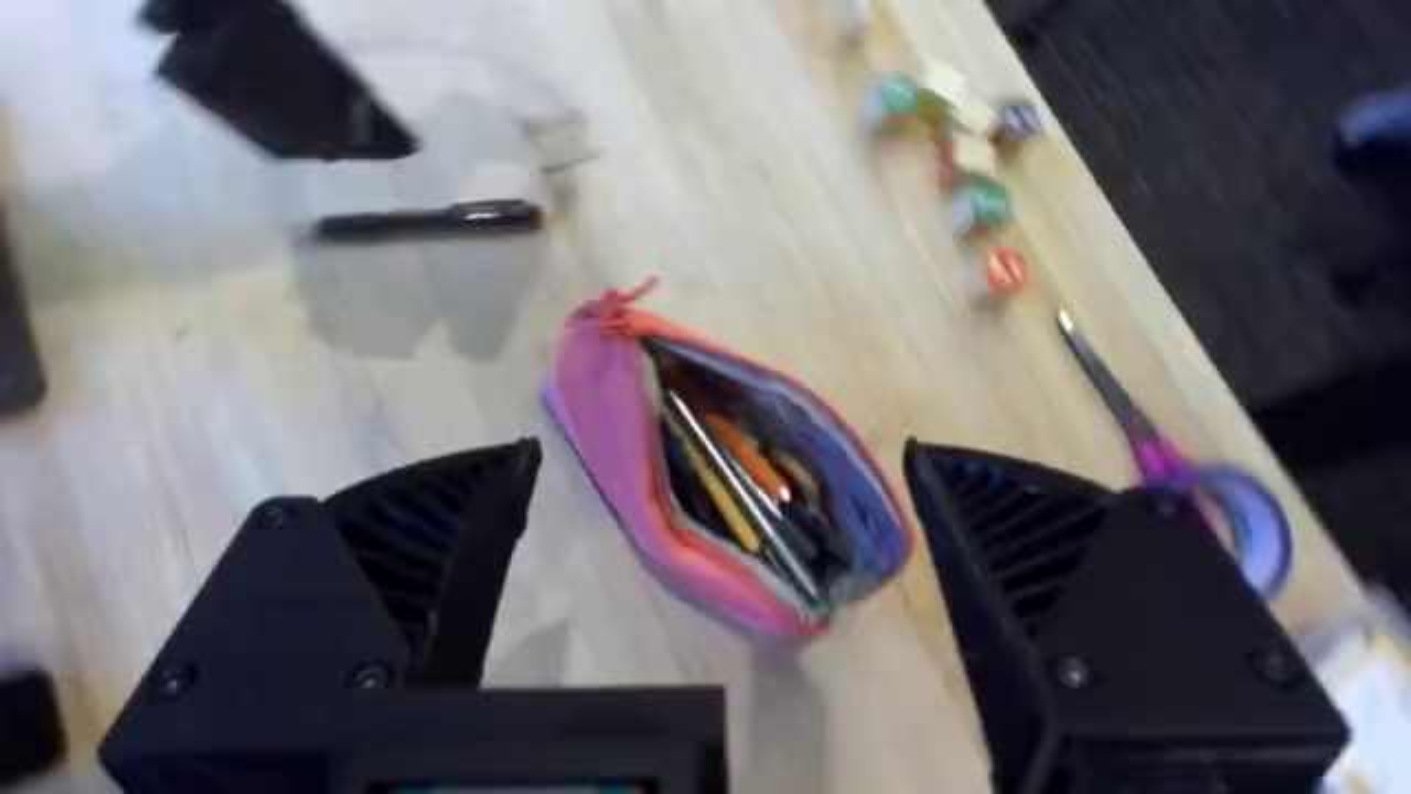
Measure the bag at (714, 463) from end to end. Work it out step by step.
Physical size: about 22.0 cm
Endpoints: (568, 317), (852, 601)
Size in pixels = sqrt((852 - 568)^2 + (601 - 317)^2) = 402 px
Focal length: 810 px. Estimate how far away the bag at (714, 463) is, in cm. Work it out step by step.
Distance from the camera = focal length * physical size / size in pixels = 810 * 22.0 / 402 = 44.3 cm
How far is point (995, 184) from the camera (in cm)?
57.3
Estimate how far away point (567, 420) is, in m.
0.458
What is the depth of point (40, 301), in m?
0.436
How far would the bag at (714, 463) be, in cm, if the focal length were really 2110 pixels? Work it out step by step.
Distance from the camera = focal length * physical size / size in pixels = 2110 * 22.0 / 402 = 115.5 cm
